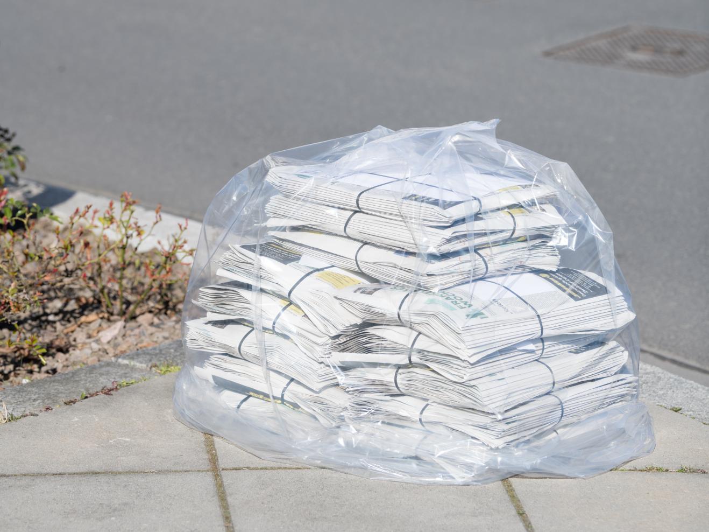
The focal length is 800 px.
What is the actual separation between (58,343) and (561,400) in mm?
2116

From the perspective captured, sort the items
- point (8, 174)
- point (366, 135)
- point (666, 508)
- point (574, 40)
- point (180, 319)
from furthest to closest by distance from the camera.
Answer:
point (574, 40) > point (8, 174) > point (180, 319) > point (366, 135) > point (666, 508)

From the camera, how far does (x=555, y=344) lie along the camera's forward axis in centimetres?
250

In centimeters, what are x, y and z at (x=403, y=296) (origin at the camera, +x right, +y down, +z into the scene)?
(15, 9, 242)

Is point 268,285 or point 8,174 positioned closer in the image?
point 268,285

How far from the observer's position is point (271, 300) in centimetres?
258

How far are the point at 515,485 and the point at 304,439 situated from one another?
2.16 feet

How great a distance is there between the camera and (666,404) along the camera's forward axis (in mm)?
2949

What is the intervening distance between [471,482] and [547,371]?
1.34 ft

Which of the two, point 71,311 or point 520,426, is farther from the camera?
point 71,311

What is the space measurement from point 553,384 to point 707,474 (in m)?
0.57

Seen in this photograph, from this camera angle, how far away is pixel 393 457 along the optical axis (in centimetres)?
246

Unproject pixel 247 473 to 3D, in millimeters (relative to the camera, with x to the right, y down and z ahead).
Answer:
(-324, 630, 2436)

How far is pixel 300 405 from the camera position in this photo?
8.43 feet

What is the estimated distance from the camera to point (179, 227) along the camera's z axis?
3791mm

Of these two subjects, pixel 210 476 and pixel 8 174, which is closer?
pixel 210 476

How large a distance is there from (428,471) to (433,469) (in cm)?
2

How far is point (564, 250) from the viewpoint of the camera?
271 centimetres

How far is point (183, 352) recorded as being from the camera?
3.23 meters

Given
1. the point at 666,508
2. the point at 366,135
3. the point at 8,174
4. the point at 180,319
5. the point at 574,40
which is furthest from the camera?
the point at 574,40

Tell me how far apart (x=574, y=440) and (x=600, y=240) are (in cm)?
67

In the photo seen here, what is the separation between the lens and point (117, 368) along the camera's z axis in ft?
10.1

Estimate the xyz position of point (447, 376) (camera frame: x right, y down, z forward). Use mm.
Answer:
(276, 325, 2369)
